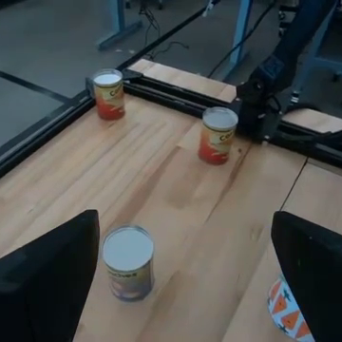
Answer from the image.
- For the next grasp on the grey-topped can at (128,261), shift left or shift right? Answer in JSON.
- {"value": "left"}
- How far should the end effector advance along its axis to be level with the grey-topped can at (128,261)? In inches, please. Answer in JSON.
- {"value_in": 9.0}
